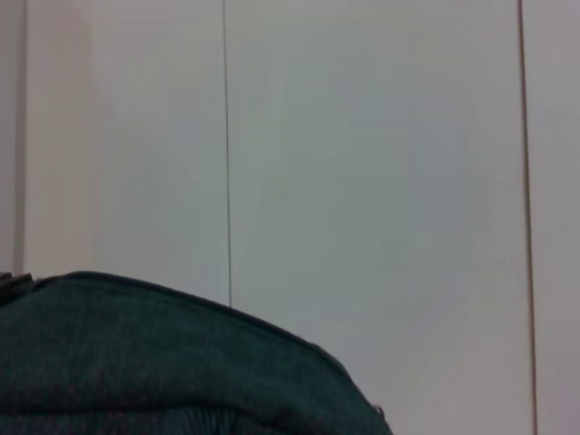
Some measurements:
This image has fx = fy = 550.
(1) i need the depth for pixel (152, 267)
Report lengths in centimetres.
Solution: roughly 77.1 centimetres
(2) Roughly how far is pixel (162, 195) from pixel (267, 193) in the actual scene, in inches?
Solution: roughly 8.2 inches
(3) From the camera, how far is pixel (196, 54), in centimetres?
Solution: roughly 69.7 centimetres
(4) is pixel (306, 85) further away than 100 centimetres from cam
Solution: no
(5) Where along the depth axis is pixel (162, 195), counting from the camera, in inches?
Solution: roughly 29.6 inches
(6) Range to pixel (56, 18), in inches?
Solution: roughly 40.0 inches
